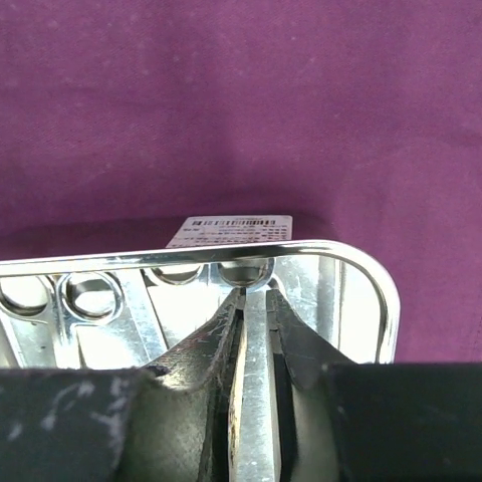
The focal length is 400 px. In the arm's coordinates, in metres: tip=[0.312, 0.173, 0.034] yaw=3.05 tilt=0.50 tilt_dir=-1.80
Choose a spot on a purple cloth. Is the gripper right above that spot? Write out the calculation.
Purple cloth: at (384, 121)
Where the gripper would land: (254, 278)
Gap right in the picture: about 0.047 m
Gap up in the picture: about 0.063 m
Picture right, in the arm's axes = (cos(yaw), sin(yaw)) = (cos(3.05), sin(3.05)) = (-0.996, 0.091)
Picture up, in the arm's axes = (-sin(yaw), cos(yaw)) = (-0.091, -0.996)
Move = gap right * picture right + gap up * picture up = 0.047 * (-0.996, 0.091) + 0.063 * (-0.091, -0.996) = (-0.053, -0.058) m
Target = tip + move = (0.312, 0.173) + (-0.053, -0.058) = (0.259, 0.115) m
Distance to move = sqrt((-0.053)^2 + (-0.058)^2) = 0.079 m
Lined up (within 0.02 m)? 0.079 >= 0.02, so no
